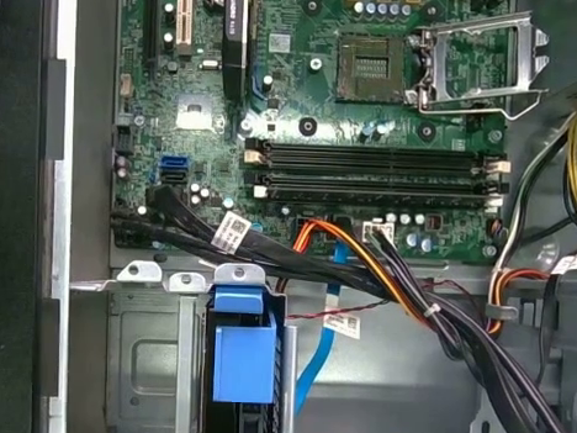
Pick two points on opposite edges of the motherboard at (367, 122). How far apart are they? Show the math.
Actual size ≈ 24.6 cm
Opposite edges: (116, 117), (506, 126)
Size in the image = √((506 − 116)² + (126 − 117)²) = 390 px
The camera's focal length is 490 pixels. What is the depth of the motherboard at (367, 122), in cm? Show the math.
Distance = focal length × actual size / size in the image = 490 × 24.6 / 390 = 30.9 cm
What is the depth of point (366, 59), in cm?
30.6
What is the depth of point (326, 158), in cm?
30.1
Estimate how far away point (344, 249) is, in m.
0.27
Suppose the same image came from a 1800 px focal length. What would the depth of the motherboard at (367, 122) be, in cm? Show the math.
Distance = focal length × actual size / size in the image = 1800 × 24.6 / 390 = 113.5 cm
